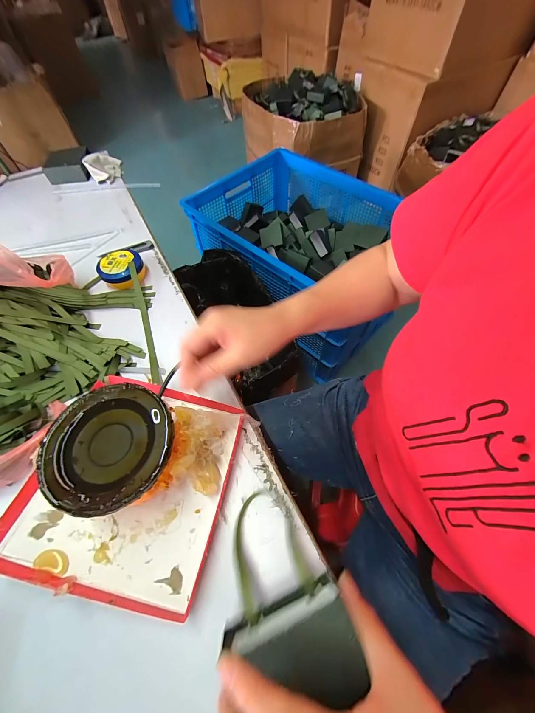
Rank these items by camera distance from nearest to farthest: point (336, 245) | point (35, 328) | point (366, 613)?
point (366, 613)
point (35, 328)
point (336, 245)

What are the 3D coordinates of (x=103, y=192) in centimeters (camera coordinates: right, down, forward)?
(-38.1, -38.3, 61.7)

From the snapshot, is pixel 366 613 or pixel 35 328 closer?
pixel 366 613

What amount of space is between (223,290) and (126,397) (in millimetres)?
784

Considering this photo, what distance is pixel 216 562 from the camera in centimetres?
27.2

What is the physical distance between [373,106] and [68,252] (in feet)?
5.242

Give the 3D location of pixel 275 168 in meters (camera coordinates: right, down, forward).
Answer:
(0.036, -0.814, 1.146)

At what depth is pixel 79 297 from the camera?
449 millimetres

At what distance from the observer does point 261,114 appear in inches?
49.93

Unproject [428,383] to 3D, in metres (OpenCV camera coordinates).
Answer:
(0.134, 0.022, 0.228)

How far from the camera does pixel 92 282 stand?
1.522 ft

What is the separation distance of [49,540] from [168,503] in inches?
4.48

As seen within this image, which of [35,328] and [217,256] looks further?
[217,256]

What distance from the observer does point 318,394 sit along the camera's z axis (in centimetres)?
52.0

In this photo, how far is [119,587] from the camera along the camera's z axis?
25.5 cm

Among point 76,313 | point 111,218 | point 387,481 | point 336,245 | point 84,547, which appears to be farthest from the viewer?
point 336,245

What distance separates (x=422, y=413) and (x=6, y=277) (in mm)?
481

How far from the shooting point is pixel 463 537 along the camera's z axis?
0.211 metres

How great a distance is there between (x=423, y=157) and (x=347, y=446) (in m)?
1.382

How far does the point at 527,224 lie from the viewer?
0.167m

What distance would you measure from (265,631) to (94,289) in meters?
0.505

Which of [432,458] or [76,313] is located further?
[76,313]

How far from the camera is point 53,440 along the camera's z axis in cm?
25.2
